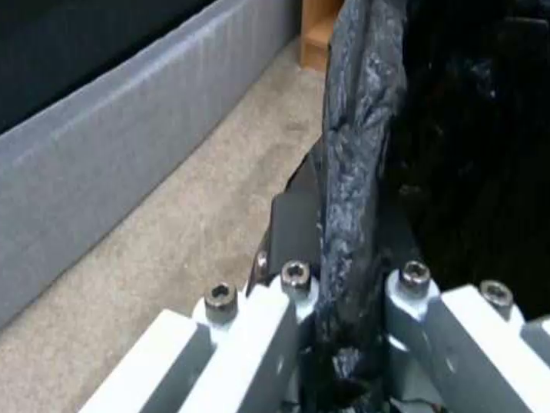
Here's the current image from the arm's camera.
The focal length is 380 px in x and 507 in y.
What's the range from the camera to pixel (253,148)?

about 31.5 inches

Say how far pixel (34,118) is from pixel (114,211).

about 6.6 inches

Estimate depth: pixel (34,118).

about 20.3 inches

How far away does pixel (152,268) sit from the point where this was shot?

about 24.1 inches

